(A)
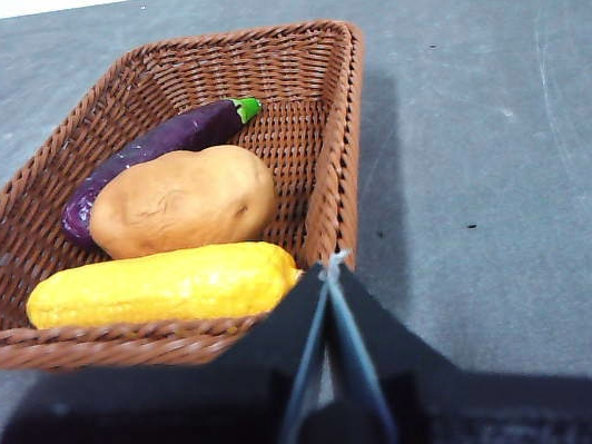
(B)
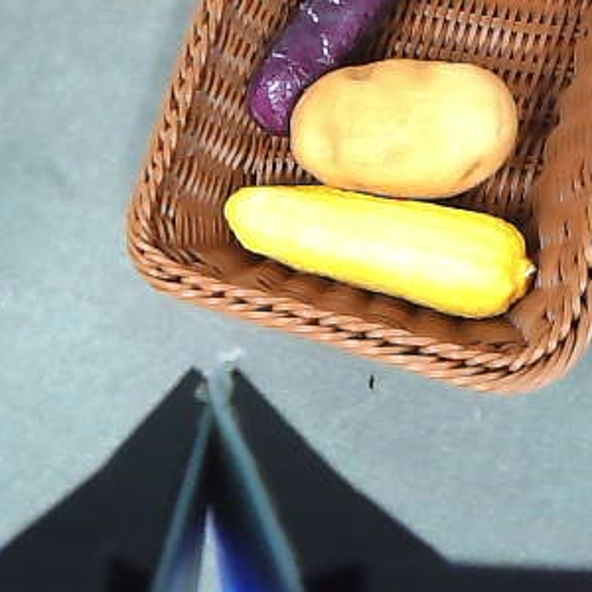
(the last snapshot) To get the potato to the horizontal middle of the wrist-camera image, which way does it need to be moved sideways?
Left.
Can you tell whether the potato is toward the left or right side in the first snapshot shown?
Left.
